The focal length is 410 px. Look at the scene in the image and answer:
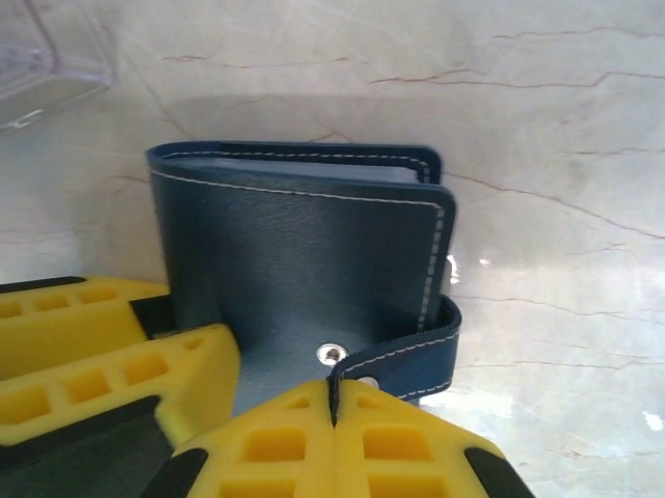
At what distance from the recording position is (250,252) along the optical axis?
101 mm

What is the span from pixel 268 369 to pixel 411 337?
47 mm

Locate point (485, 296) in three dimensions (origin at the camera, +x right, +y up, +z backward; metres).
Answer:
(0.046, -0.013, -0.118)

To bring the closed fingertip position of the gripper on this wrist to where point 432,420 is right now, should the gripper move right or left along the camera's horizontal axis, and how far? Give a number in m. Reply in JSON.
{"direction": "right", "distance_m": 0.017}

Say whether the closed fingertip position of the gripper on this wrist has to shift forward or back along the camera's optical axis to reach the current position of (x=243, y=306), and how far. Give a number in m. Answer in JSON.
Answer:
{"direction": "forward", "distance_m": 0.018}

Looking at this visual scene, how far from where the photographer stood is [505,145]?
9.8 centimetres

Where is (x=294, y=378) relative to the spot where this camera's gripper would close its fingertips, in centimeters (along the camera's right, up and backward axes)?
(-1.1, -0.3, -2.8)

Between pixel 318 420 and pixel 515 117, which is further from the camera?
pixel 515 117

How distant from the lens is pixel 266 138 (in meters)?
0.108

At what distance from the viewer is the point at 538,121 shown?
95 millimetres

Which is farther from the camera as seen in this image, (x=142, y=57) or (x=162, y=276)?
(x=162, y=276)

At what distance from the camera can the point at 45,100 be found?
114 mm

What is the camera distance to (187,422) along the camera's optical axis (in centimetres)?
8.8

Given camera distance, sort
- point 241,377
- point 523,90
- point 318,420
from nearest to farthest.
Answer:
point 318,420 < point 523,90 < point 241,377

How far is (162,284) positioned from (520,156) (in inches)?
4.47

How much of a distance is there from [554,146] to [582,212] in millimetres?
19

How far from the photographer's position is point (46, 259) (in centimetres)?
14.1

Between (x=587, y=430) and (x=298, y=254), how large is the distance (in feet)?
0.377

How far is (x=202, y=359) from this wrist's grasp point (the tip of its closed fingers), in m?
0.034

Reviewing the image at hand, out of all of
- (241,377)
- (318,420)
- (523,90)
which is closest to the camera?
(318,420)

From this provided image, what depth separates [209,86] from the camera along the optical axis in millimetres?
104

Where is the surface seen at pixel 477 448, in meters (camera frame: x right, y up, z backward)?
(0.023, -0.030, -0.062)

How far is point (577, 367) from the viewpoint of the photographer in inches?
4.85

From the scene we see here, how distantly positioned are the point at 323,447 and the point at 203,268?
61mm

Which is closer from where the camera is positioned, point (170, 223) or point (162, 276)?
point (170, 223)

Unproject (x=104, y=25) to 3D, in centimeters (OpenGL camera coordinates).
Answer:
(-5.6, 5.7, -10.2)

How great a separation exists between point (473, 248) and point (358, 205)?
0.134ft
